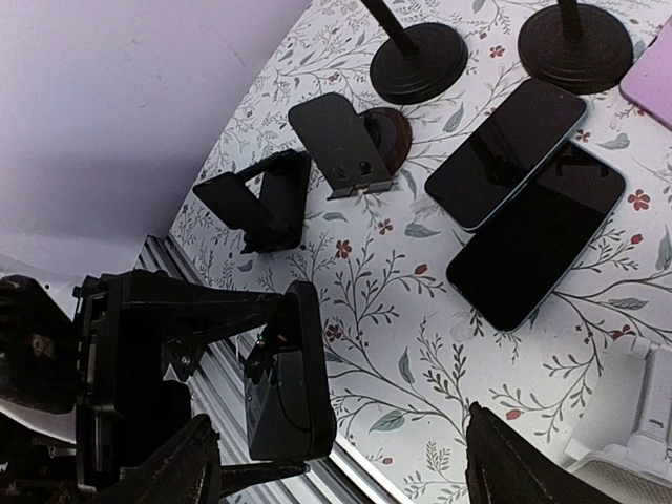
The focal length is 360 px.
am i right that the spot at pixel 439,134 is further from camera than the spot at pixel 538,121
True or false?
true

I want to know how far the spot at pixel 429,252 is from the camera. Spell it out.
twenty-eight centimetres

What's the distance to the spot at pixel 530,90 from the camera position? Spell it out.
twenty-five centimetres

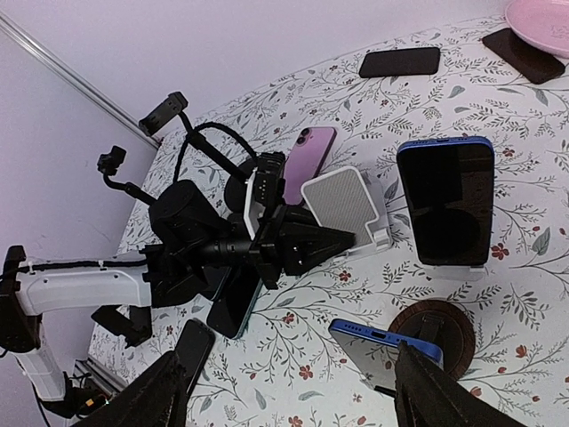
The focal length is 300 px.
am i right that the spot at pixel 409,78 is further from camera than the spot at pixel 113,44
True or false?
false

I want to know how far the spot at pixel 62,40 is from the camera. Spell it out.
fifty-nine centimetres

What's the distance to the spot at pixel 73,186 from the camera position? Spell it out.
seventy-two centimetres

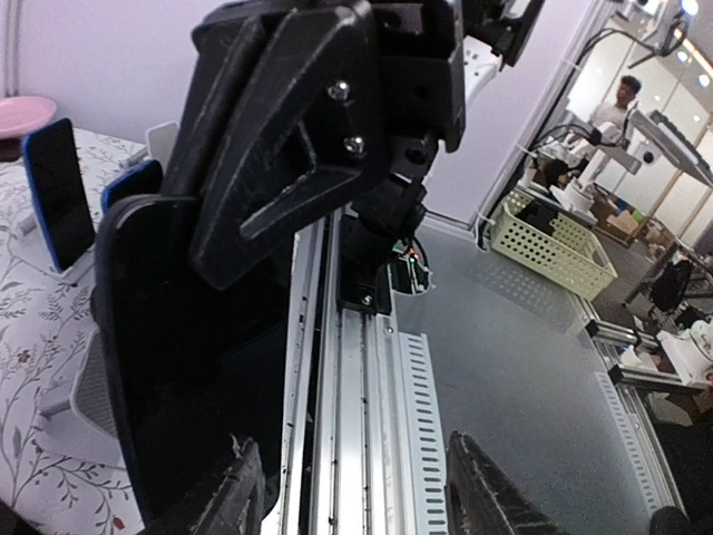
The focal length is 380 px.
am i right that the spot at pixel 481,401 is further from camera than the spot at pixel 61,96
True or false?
false

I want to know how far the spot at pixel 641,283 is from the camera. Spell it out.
two hundred fifty-nine centimetres

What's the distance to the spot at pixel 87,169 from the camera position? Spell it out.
forty-seven centimetres

